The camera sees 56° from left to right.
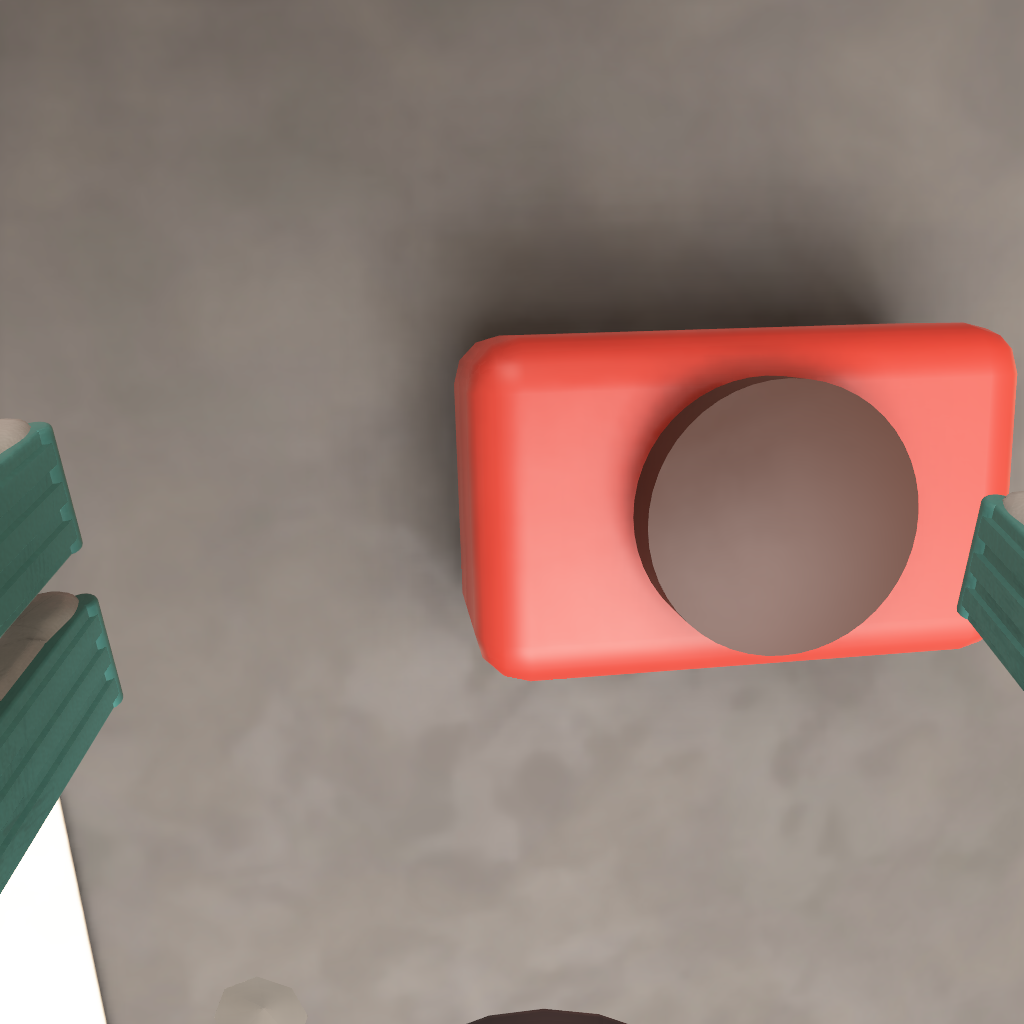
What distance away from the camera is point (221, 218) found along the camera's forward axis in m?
0.246

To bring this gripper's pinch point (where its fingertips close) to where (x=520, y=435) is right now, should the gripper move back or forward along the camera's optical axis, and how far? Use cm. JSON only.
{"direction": "forward", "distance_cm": 7.3}

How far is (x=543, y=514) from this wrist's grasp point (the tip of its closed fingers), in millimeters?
77

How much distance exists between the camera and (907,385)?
0.704 ft

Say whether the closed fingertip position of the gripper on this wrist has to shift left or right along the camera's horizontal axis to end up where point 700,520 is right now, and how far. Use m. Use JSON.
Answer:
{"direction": "right", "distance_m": 0.037}

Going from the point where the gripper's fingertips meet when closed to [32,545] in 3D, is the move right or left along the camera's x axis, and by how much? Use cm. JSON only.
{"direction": "left", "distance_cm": 6.1}

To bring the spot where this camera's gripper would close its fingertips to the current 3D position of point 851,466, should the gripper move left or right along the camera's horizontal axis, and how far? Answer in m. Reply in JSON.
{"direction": "right", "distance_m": 0.068}

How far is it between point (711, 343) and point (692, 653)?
70mm

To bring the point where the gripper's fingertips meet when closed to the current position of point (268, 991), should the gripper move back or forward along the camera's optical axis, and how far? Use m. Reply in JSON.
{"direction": "back", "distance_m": 0.108}

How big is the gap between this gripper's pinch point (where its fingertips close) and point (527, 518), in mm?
77

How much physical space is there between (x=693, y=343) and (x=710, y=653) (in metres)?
0.071

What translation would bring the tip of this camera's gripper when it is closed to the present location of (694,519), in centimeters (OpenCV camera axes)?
(3.6, -0.5, 6.6)

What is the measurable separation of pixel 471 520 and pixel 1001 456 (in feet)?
0.404

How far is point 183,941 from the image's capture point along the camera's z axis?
0.920 ft

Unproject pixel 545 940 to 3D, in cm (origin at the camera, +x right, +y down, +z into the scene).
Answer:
(1.0, 13.2, 29.6)

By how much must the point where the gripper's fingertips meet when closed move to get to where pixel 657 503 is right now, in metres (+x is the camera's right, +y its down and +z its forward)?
(0.028, -0.008, 0.067)

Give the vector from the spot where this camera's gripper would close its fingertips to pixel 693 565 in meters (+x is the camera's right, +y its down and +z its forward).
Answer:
(0.036, 0.005, 0.068)

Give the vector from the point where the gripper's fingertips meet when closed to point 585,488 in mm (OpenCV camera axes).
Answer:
(14, -12, 77)

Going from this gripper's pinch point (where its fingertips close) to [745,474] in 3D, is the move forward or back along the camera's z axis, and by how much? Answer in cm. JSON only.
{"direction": "forward", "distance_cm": 6.4}

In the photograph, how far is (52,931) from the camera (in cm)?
27.2
